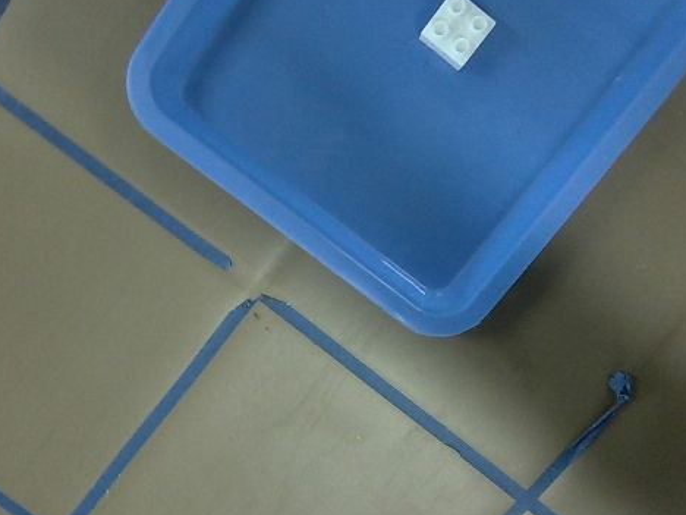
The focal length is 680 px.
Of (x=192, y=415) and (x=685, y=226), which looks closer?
(x=685, y=226)

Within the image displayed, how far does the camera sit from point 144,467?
47.6 centimetres

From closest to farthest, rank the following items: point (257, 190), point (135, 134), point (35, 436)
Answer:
point (257, 190)
point (135, 134)
point (35, 436)

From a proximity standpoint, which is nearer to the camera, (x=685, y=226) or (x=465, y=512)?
(x=685, y=226)

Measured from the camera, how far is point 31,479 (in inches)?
18.91

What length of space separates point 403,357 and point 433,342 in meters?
0.02

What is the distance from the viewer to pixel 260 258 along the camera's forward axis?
1.487 ft

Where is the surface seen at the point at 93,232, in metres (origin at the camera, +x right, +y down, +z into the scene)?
(-0.167, -0.016, 0.456)

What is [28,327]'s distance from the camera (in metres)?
0.47

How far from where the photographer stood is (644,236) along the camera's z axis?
0.44 metres

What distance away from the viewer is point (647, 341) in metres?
0.45

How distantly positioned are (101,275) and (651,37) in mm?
383

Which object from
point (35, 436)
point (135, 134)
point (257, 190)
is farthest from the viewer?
point (35, 436)

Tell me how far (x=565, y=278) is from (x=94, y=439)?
34.2cm

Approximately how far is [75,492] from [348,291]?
0.803ft

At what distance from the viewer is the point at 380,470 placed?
46.9cm

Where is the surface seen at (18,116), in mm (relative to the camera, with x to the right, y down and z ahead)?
(-211, -92, 448)

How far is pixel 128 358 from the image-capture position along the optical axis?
46.6 cm

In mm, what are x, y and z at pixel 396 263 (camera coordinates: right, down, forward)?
(35, 4, 448)

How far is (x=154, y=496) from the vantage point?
0.48 m

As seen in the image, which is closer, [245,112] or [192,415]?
[245,112]

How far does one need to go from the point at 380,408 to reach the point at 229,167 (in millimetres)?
190

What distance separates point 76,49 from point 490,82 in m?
0.26
